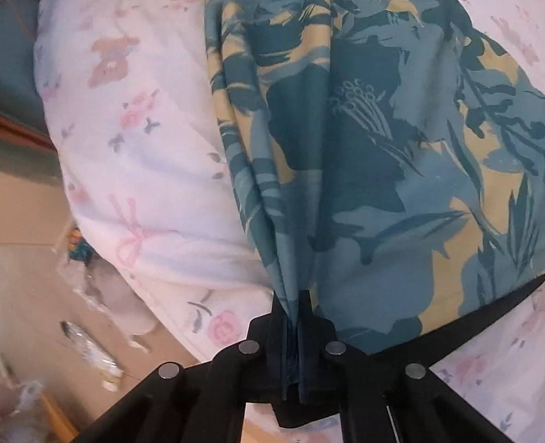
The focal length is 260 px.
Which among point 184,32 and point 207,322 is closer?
point 207,322

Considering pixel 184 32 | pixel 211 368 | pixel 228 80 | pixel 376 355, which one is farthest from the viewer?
pixel 184 32

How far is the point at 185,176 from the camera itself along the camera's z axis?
0.454 ft

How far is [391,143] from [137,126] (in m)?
0.171

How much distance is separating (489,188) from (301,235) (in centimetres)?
12.9

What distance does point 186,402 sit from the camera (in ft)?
0.190

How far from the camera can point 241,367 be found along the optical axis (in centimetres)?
6.7

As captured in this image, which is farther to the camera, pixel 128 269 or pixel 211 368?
pixel 128 269

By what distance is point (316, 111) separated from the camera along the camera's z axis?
138 mm

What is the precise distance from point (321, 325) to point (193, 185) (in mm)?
98

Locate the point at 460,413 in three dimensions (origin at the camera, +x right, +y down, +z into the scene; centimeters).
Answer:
(4.7, 4.9, 3.7)

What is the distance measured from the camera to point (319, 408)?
0.326 ft

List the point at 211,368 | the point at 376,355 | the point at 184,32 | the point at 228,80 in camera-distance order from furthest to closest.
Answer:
1. the point at 184,32
2. the point at 228,80
3. the point at 376,355
4. the point at 211,368

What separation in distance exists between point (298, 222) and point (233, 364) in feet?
0.283

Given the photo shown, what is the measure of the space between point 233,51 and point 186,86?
0.041 m

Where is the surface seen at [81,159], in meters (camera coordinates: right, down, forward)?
(-0.160, -0.053, 0.166)

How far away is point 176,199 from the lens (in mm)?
138

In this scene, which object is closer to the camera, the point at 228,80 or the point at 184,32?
the point at 228,80

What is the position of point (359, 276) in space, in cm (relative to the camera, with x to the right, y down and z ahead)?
(4.4, 2.8, 12.3)

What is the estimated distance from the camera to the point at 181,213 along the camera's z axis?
13.7 cm

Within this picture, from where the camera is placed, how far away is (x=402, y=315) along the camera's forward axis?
116 millimetres

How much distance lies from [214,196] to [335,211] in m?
0.066

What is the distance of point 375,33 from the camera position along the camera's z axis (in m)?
0.137
